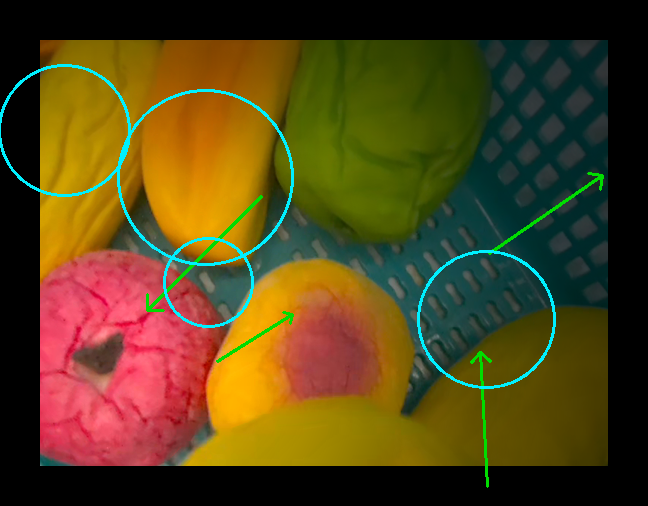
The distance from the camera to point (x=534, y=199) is 20 cm.
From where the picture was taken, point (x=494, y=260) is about 21 cm away.
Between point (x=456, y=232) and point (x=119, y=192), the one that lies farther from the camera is point (x=456, y=232).
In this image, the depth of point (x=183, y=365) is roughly 14 cm.
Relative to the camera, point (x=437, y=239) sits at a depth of 21 cm.
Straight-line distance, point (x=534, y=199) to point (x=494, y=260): 3 cm.
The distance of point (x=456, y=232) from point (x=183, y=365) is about 12 cm.
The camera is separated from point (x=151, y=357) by 14 cm.
